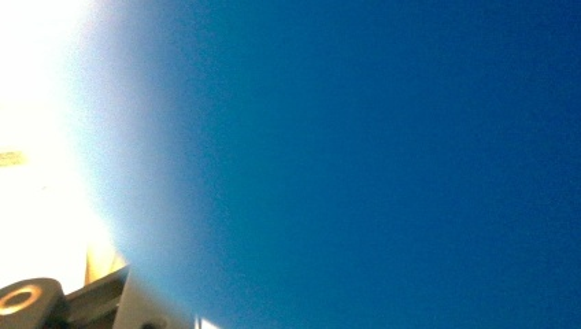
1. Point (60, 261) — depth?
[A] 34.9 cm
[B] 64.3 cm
A
